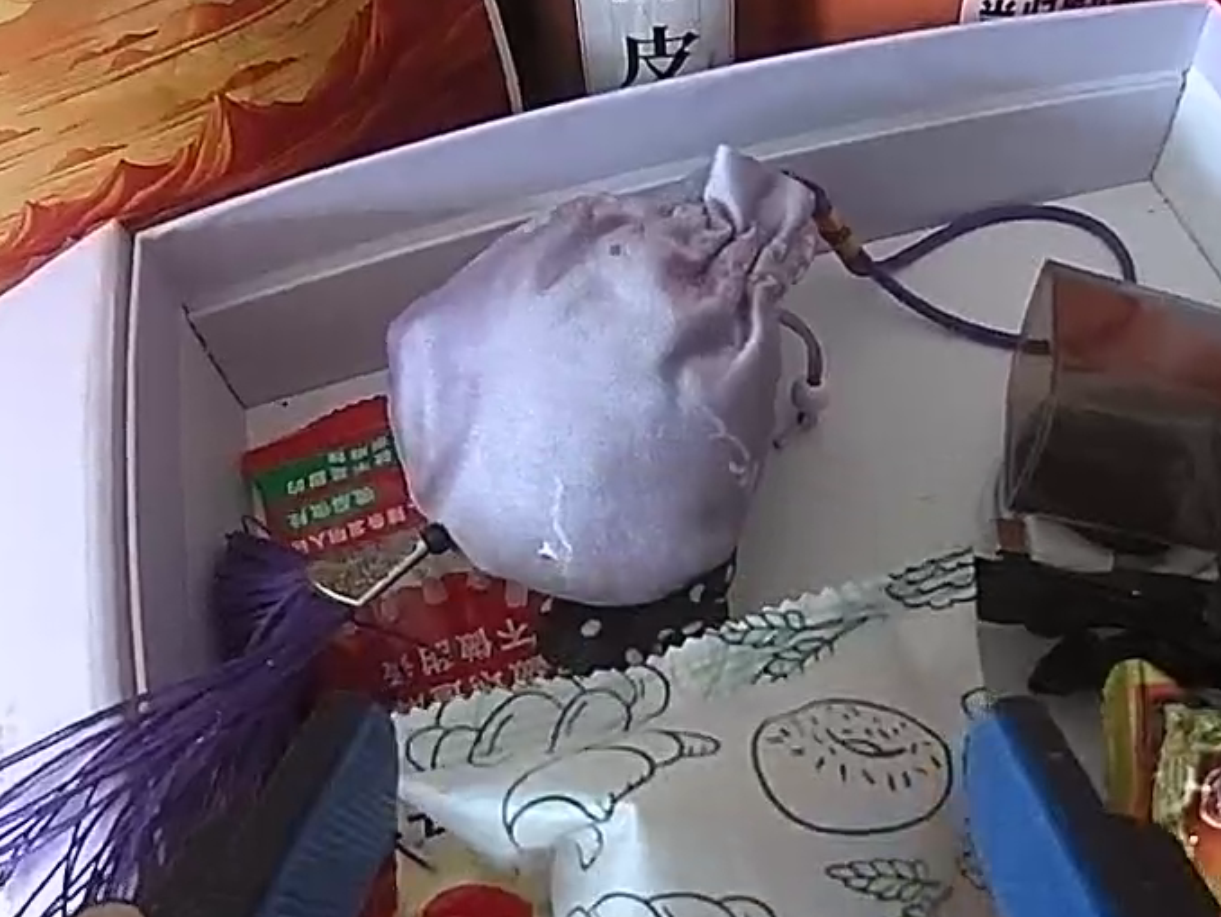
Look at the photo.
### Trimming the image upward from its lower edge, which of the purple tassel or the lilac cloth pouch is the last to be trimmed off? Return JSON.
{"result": "the lilac cloth pouch"}

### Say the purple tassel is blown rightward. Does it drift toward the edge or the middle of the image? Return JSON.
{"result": "the middle"}

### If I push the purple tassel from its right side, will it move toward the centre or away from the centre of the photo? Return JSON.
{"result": "away from the centre"}

